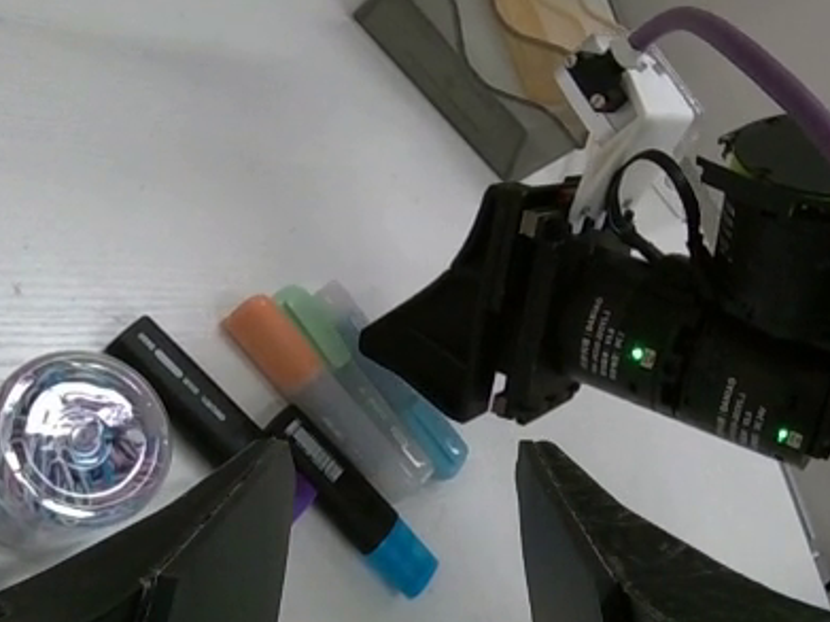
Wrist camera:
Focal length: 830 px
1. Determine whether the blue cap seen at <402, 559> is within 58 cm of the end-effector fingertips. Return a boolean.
true
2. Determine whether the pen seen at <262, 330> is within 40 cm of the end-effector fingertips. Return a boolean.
true
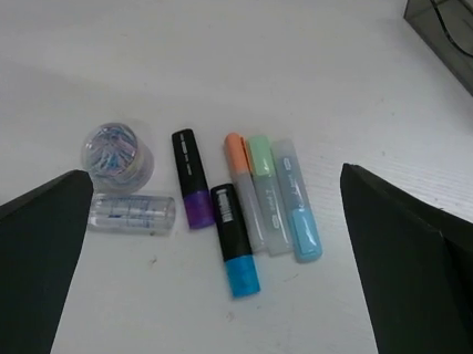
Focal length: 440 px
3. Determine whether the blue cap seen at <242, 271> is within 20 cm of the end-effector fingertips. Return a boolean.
false
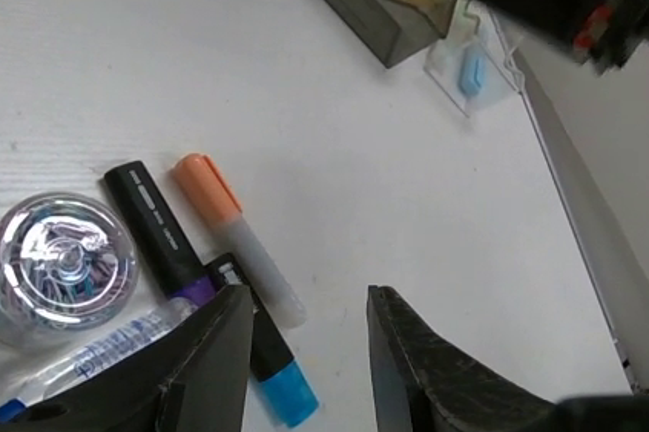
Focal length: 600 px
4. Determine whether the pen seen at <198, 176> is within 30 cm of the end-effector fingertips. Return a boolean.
true
